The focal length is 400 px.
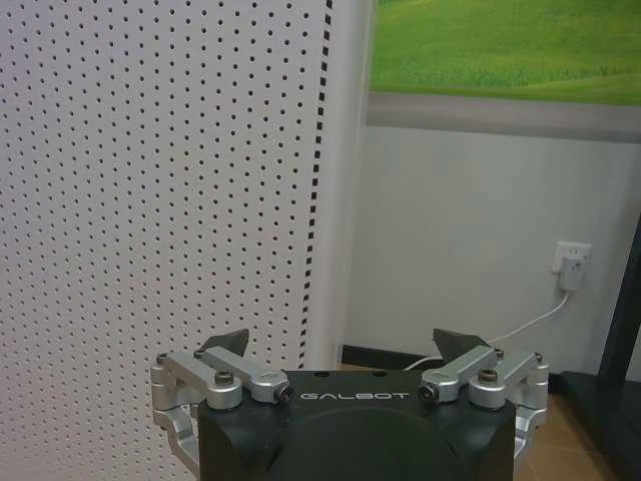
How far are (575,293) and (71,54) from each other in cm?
115.5

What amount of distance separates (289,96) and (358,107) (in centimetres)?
10.3

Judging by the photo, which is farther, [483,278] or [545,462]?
[483,278]

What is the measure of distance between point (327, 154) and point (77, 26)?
0.932 feet

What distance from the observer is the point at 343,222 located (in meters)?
0.46

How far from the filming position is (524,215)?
100.0 centimetres

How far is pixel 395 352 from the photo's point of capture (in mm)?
1130

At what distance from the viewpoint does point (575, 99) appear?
926 millimetres

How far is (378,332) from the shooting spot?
112.8 cm

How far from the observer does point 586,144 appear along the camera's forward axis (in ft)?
3.09

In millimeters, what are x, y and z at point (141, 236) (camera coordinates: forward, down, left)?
(435, -9, 200)

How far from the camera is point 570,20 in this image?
2.929 ft

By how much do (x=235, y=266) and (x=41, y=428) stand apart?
368 millimetres

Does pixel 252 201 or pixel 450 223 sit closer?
pixel 252 201

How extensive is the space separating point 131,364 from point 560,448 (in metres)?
0.91

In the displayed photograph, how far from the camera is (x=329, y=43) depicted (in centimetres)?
37.1

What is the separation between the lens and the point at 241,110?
388 millimetres

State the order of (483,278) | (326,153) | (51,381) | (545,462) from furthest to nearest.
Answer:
1. (483,278)
2. (545,462)
3. (51,381)
4. (326,153)

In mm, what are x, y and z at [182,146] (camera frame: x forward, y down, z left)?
(406, -101, 144)

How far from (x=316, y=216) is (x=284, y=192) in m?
0.04

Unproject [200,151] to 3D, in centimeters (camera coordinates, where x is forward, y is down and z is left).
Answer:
(40.4, -9.6, 12.4)

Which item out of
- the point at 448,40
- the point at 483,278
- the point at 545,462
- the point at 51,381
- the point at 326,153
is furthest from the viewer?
the point at 483,278

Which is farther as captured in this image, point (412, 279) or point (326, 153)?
point (412, 279)
